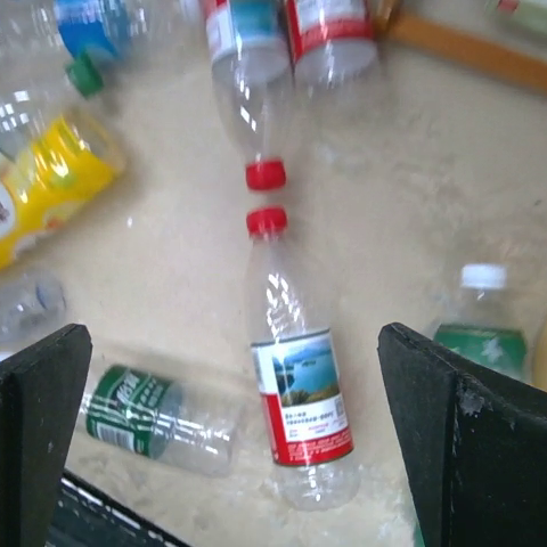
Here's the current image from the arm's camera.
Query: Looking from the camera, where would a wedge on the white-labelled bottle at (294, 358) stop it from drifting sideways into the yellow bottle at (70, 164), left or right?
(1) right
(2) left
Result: (2)
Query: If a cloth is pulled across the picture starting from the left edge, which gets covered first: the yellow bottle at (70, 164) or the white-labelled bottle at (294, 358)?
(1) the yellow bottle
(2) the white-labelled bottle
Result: (1)
